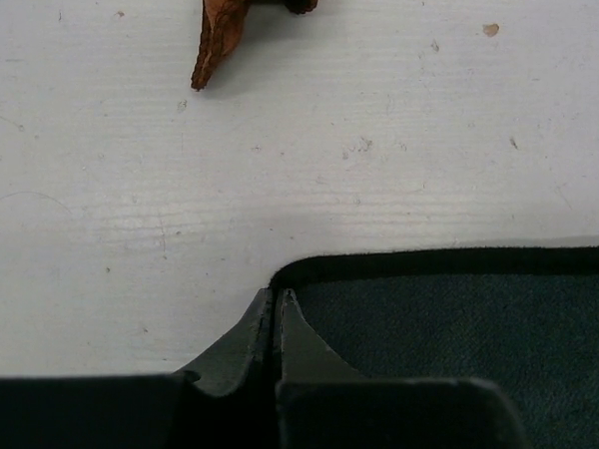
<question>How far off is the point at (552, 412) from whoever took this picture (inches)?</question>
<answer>About 5.8 inches.</answer>
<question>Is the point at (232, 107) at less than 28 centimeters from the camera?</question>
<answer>yes</answer>
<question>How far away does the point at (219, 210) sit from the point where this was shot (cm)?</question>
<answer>Estimated at 15.3 centimeters.</answer>
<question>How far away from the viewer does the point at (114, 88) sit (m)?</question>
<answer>0.156 meters or so.</answer>
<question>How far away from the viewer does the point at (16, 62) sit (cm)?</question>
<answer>Roughly 15.7 centimeters.</answer>
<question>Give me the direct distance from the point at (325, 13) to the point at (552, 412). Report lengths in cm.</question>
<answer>Looks like 18.0 centimeters.</answer>
